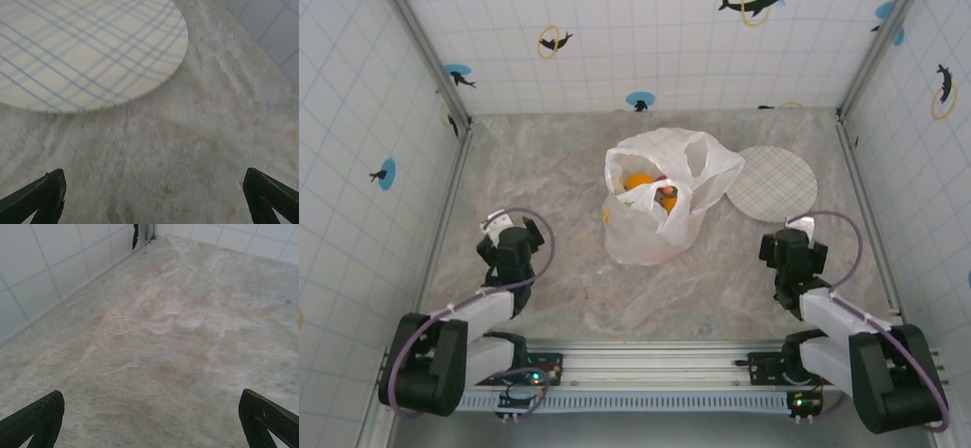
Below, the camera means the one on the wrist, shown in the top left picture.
depth from camera for the plate at (84, 51)
In cm, please. around 19.3 centimeters
Is the spot at pixel (124, 162) less than 30 centimeters away from where the picture was taken? yes
Could you check which is nearer to the camera, the spot at pixel (85, 32) or the spot at pixel (96, 120)? the spot at pixel (96, 120)
